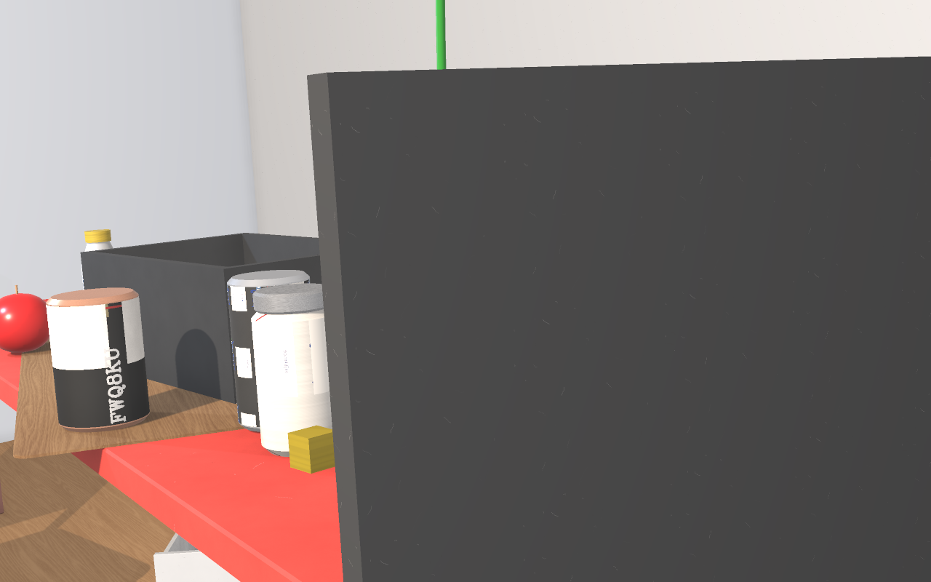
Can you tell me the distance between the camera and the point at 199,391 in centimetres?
108.5

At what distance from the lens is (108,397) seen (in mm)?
960

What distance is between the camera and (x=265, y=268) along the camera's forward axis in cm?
104.9

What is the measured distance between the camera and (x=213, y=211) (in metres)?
4.869

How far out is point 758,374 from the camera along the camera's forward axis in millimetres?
670

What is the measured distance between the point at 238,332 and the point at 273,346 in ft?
0.283

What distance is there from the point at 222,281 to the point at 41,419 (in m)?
0.196

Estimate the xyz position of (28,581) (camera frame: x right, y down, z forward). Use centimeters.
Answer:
(-107.6, 71.6, 290.4)

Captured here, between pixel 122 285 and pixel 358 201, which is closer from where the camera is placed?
pixel 358 201

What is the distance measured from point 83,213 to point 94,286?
3.399 metres

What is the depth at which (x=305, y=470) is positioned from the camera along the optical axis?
829 millimetres

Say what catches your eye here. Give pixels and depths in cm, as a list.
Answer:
- can [98, 359]: 95.4 cm
- block [311, 449]: 82.3 cm

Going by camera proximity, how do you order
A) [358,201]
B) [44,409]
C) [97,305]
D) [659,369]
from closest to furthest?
[358,201]
[659,369]
[97,305]
[44,409]

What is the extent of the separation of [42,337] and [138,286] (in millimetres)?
254

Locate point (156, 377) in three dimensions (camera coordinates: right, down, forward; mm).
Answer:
(-302, 84, 1150)

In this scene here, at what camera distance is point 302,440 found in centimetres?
82.6

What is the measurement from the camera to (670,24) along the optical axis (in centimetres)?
349.1

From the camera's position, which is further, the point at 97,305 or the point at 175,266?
the point at 175,266
